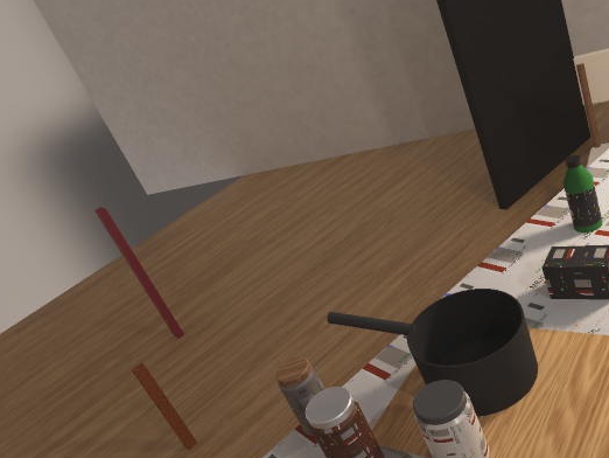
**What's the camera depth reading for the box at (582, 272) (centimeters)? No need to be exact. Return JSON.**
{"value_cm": 116}

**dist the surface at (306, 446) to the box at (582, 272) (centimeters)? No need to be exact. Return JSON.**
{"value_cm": 59}

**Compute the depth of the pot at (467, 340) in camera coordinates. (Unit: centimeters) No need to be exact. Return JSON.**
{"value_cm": 121}

